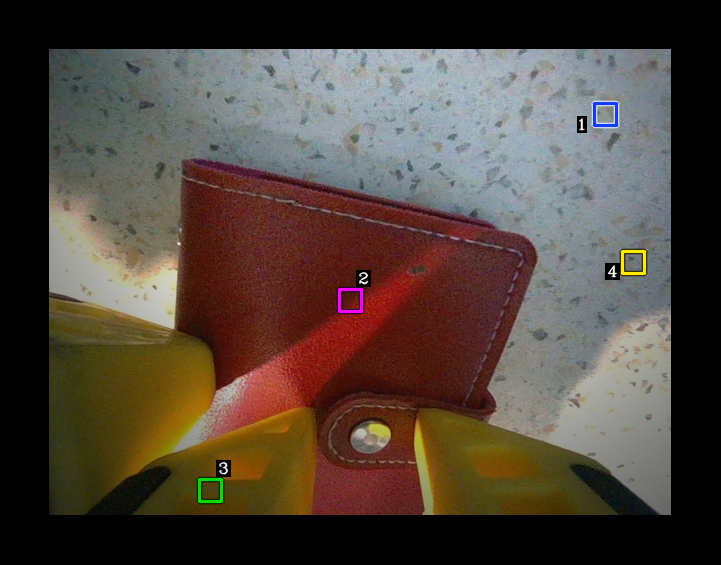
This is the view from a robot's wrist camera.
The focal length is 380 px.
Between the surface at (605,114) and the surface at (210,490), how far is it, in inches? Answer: 4.1 in
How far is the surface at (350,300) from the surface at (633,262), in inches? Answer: 2.7 in
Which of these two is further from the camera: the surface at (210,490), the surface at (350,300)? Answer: the surface at (350,300)
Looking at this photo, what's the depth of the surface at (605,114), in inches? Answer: 3.2 in
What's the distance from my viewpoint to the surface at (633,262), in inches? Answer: 3.6 in
